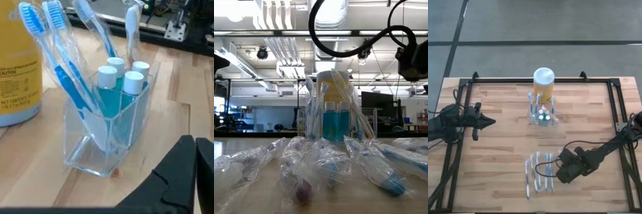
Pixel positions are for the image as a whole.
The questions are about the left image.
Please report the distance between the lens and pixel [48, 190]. 0.334 metres.
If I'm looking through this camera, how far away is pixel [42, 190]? 0.333 metres.
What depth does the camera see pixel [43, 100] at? 0.485 metres.
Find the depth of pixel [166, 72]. 0.631 metres.
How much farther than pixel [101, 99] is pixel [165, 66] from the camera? 0.302 metres.
